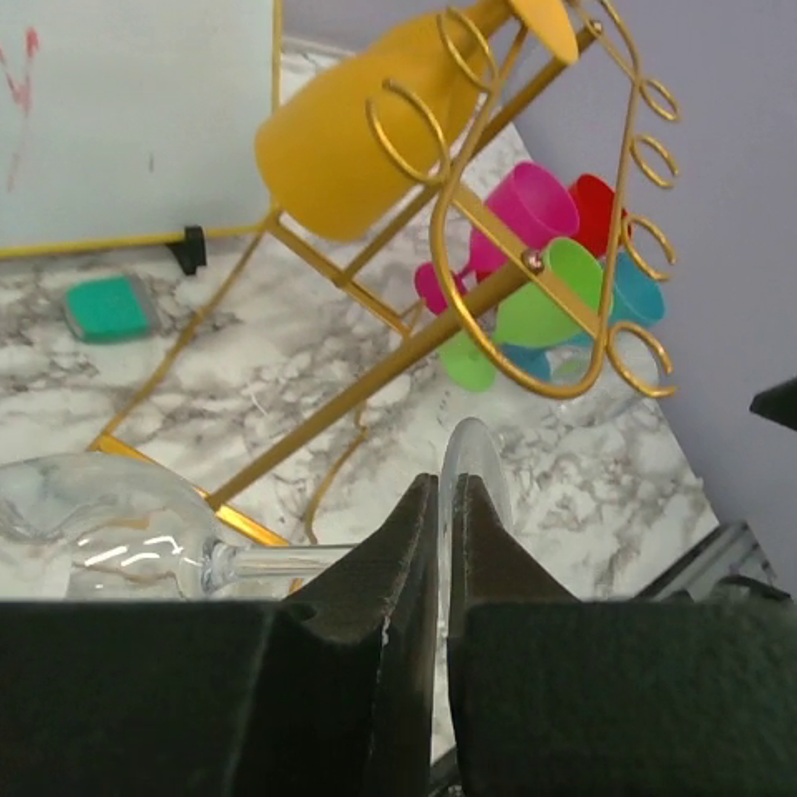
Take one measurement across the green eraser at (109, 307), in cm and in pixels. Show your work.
Actual span ≈ 4.4 cm
Opposite edges: (105, 280), (115, 340)
Span in pixels = √((115 - 105)² + (340 - 280)²) = 61 px
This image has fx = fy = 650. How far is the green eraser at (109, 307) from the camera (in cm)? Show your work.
Depth = focal length × actual span / span in pixels = 650 × 4.4 / 61 = 46.9 cm
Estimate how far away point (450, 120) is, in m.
0.346
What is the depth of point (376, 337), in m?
0.622
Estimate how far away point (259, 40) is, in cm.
47.7
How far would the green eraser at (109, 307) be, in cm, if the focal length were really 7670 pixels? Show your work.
Depth = focal length × actual span / span in pixels = 7670 × 4.4 / 61 = 553.2 cm
